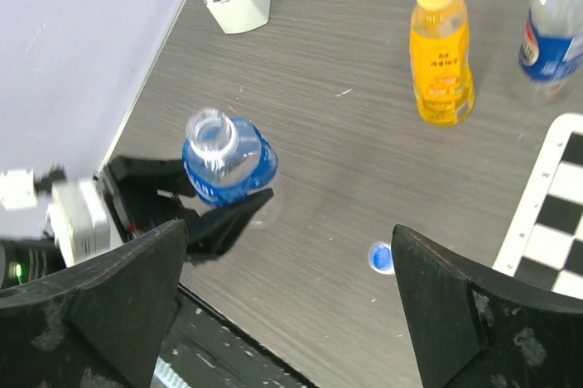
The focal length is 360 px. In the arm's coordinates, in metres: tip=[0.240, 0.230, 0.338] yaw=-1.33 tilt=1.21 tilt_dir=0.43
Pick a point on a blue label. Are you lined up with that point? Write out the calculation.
Blue label: pixel (551, 56)
Where the gripper would land, going straight down: (413, 273)
Gap right in the image ≈ 0.154 m
Gap up in the image ≈ 0.182 m
Image right, in the arm's axes = (cos(yaw), sin(yaw)) = (cos(-1.33), sin(-1.33)) = (0.238, -0.971)
Image up, in the arm's axes = (-sin(yaw), cos(yaw)) = (0.971, 0.238)
Move = gap right × image right + gap up × image up = 0.154 × (0.238, -0.971) + 0.182 × (0.971, 0.238) = (0.213, -0.106) m
New position = tip + move = (0.240, 0.230) + (0.213, -0.106) = (0.453, 0.124) m
Distance to move = √(0.213² + (-0.106)²) = 0.238 m
Lined up (within 0.02 m)? 0.238 ≥ 0.02, so no
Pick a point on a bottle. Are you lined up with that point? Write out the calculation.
Bottle: pixel (444, 85)
Where the gripper would land, going straight down: (413, 273)
Gap right in the image ≈ 0.062 m
Gap up in the image ≈ 0.176 m
Image right, in the arm's axes = (cos(yaw), sin(yaw)) = (cos(-1.33), sin(-1.33)) = (0.238, -0.971)
Image up, in the arm's axes = (-sin(yaw), cos(yaw)) = (0.971, 0.238)
Move = gap right × image right + gap up × image up = 0.062 × (0.238, -0.971) + 0.176 × (0.971, 0.238) = (0.186, -0.018) m
New position = tip + move = (0.240, 0.230) + (0.186, -0.018) = (0.426, 0.212) m
Distance to move = √(0.186² + (-0.018)²) = 0.187 m
Lined up (within 0.02 m)? 0.187 ≥ 0.02, so no
